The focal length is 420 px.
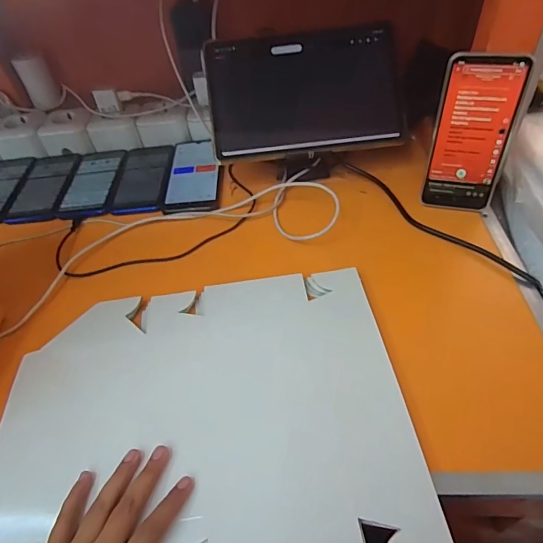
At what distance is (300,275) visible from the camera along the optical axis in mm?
456

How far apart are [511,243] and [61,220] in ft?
1.891

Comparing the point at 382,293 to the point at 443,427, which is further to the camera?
the point at 382,293

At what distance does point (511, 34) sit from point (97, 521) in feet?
1.869

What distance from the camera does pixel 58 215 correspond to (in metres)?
0.581

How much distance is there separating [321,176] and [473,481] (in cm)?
41.1

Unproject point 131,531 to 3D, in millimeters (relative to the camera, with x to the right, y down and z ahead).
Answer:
(-99, 184, 285)

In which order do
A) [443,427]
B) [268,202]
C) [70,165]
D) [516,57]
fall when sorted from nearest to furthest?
[443,427], [516,57], [268,202], [70,165]

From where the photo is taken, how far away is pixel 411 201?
53.4cm

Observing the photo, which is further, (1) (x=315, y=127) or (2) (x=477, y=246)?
(1) (x=315, y=127)

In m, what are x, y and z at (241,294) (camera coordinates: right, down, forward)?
(-0.033, 0.025, 0.445)

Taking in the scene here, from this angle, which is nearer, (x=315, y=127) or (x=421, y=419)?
(x=421, y=419)

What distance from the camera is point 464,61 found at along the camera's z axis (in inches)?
17.36

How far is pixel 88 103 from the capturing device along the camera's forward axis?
71.5 centimetres

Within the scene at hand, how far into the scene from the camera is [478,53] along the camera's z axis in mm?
433

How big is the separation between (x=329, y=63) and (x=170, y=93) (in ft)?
1.066

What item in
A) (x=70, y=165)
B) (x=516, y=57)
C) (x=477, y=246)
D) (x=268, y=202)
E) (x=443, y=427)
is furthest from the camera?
(x=70, y=165)

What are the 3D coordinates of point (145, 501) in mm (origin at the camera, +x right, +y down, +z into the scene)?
(-93, 171, 301)

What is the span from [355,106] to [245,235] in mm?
231

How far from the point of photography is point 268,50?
0.570m

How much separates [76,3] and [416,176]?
0.589 metres

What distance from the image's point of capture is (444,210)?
1.720 ft

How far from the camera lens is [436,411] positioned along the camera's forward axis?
1.143ft
